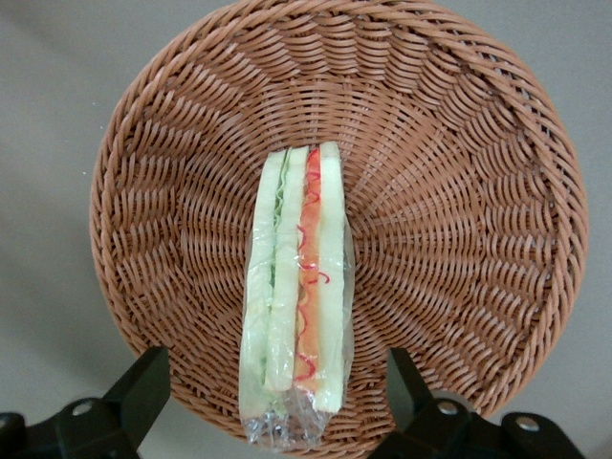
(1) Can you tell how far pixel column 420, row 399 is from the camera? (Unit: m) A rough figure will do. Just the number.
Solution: 0.11
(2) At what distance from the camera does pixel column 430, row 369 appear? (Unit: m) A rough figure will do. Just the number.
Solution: 0.26
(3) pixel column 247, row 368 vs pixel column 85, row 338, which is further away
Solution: pixel column 85, row 338
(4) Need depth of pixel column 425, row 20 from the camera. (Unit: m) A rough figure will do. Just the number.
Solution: 0.18
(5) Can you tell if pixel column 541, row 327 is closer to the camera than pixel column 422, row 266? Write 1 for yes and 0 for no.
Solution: 1
